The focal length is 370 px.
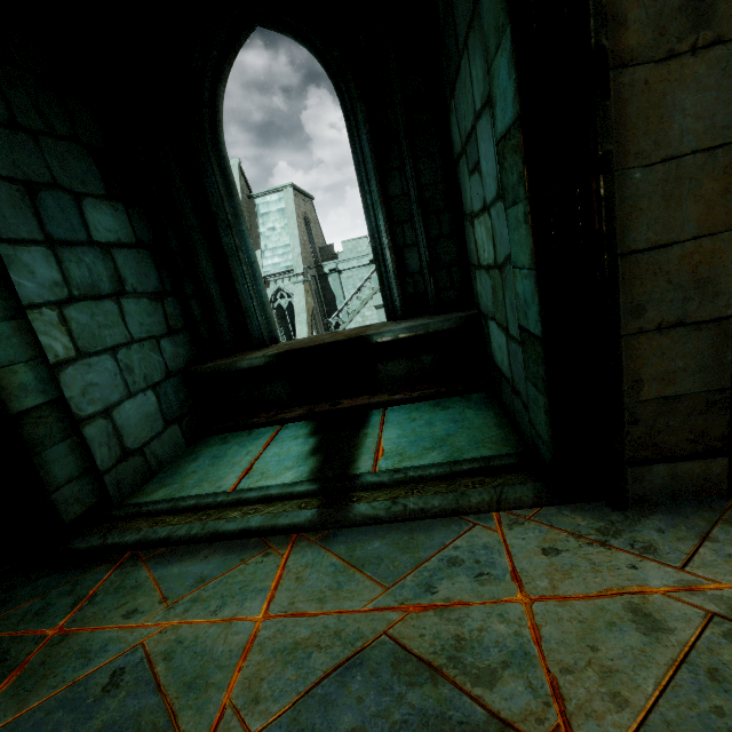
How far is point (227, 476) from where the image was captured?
9.55ft

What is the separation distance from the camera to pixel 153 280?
12.0 feet

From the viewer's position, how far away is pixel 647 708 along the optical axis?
1.04 meters

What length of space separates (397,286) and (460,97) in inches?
65.7

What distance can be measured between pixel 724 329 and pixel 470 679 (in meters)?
1.66

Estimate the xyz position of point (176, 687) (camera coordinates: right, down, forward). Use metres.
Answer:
(-0.72, 1.23, 1.40)

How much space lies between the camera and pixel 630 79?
1314mm

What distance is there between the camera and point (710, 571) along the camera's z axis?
1379 millimetres

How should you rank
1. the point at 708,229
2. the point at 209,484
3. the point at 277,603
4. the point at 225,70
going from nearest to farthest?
the point at 708,229, the point at 277,603, the point at 209,484, the point at 225,70

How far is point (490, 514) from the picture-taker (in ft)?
6.30

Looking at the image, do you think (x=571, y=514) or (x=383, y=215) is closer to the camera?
(x=571, y=514)

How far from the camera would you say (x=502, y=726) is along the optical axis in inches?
42.3

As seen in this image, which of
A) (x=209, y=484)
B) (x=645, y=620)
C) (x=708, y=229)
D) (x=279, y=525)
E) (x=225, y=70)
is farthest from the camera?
(x=225, y=70)

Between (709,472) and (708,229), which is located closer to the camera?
(708,229)

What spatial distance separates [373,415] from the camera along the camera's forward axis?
135 inches

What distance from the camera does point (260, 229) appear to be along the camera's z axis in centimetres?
2750

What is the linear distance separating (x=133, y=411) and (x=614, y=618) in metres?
3.43

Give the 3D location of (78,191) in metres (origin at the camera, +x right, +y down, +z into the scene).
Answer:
(-2.34, -1.42, 2.97)

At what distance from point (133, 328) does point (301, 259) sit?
24.3 metres

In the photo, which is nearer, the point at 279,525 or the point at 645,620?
the point at 645,620

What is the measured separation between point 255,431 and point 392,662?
2725 millimetres

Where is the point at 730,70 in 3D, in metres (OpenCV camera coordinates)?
(1.27, -1.03, 1.28)

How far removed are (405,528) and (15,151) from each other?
358cm
